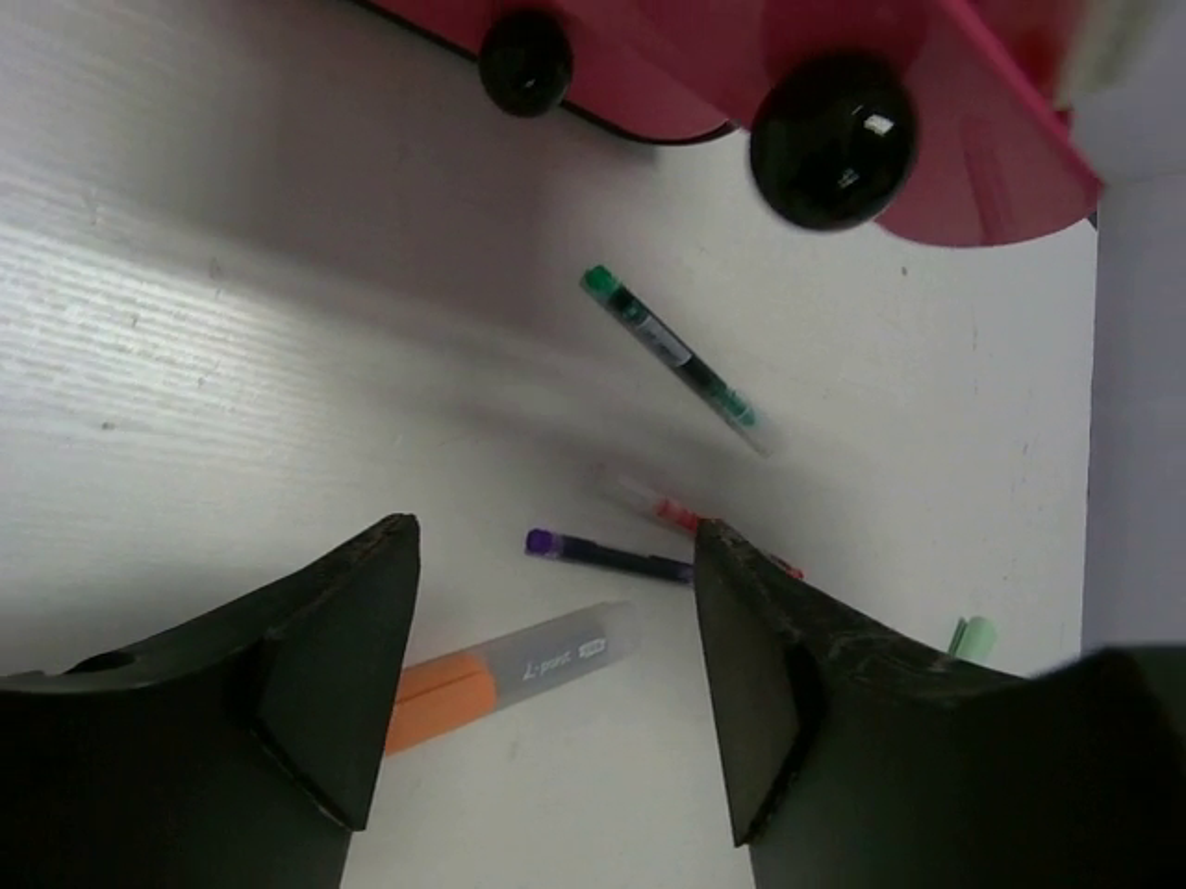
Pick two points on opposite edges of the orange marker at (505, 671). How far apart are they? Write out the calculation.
Actual span ≈ 2.4 cm
Edge pixels: (492, 640), (518, 703)
Span in pixels = √((518 − 492)² + (703 − 640)²) = 68 px
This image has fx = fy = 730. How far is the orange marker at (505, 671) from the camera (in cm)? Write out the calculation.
Distance from the camera = focal length × actual span / span in pixels = 730 × 2.4 / 68 = 25.8 cm
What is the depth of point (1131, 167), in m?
0.737
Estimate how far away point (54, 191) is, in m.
0.181
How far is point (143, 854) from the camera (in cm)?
6.3
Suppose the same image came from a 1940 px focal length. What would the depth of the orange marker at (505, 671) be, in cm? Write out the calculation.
Distance from the camera = focal length × actual span / span in pixels = 1940 × 2.4 / 68 = 68.5 cm
